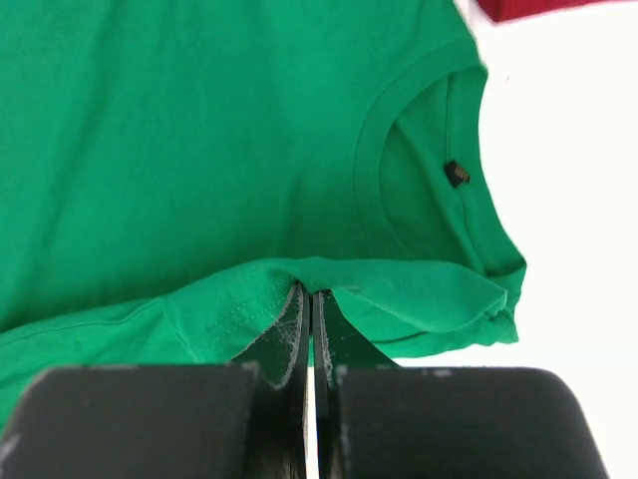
<question>Estimate, in the real 3D scene, the distance from the spot at 338,313 to the spot at 496,73. Reply in plain English.</question>
<answer>It's about 238 mm.</answer>
<question>What distance separates the spot at 328,40 from the spot at 240,60? Reply in plain English.</question>
<answer>Somewhere around 59 mm.</answer>
<question>Is distance camera to the spot at 328,40 smaller than 620 mm?</question>
<answer>Yep.</answer>
<question>What's the distance from my viewpoint to the spot at 543,327? Reply in plain English.</question>
<answer>295 mm.</answer>
<question>Calculate the distance from the spot at 110,21 to the spot at 396,212. Reply in plain English.</question>
<answer>Looks like 226 mm.</answer>
<question>Depth of the spot at 496,73 from the viewer? Reply in plain English.</question>
<answer>267 mm, roughly.</answer>
<question>For my depth test, please say which of the spot at 338,313 and the spot at 396,212 is the farther object. Reply in plain English.</question>
<answer>The spot at 396,212, it's more distant.</answer>
<question>What's the depth to the spot at 110,21? Reply in plain English.</question>
<answer>249 mm or so.</answer>
